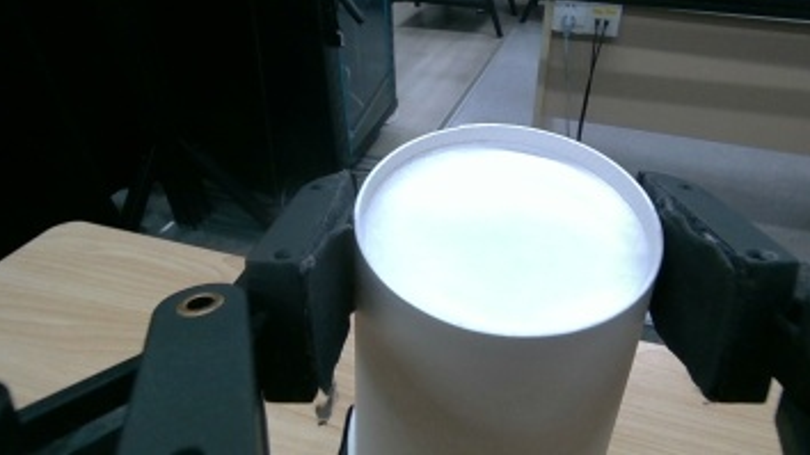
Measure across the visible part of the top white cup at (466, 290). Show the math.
Physical size ≈ 4.6 cm
Edges: (357, 287), (650, 295)
Size in the image = √((650 − 357)² + (295 − 287)²) = 293 px
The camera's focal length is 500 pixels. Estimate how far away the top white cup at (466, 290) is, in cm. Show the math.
Depth = focal length × physical size / size in the image = 500 × 4.6 / 293 = 7.8 cm
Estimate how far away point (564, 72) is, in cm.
140.2
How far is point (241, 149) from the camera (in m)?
1.436
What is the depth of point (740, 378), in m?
0.072
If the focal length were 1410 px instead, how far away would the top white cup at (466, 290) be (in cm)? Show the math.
Depth = focal length × physical size / size in the image = 1410 × 4.6 / 293 = 22.1 cm
